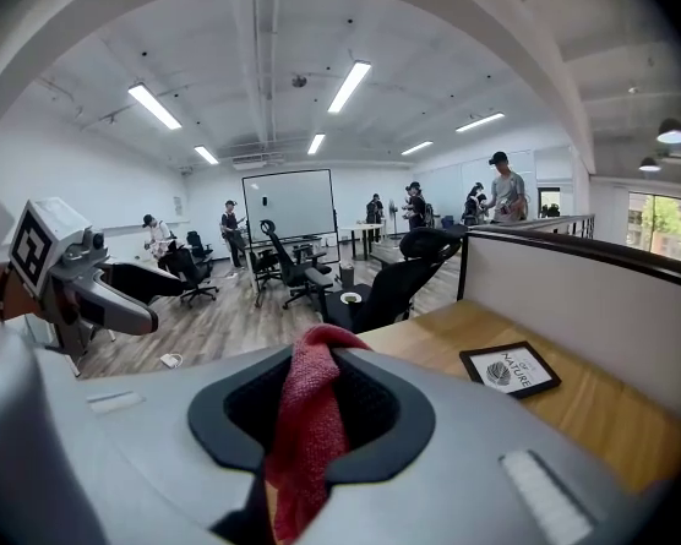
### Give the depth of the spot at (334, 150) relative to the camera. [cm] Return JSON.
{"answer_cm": 527.9}

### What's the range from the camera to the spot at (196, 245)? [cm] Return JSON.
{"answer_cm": 482.6}

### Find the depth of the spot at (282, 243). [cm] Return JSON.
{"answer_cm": 265.2}

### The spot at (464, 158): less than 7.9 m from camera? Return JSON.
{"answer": true}

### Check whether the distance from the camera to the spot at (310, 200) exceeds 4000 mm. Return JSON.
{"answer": false}

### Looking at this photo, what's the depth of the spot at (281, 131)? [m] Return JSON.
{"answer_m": 4.139}

